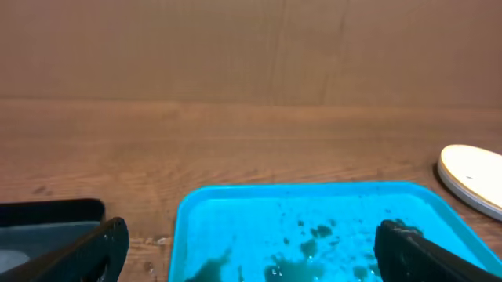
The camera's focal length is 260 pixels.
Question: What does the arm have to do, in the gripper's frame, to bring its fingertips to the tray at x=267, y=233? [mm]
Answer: I'd say 22 millimetres to the right, 188 millimetres down and 180 millimetres forward.

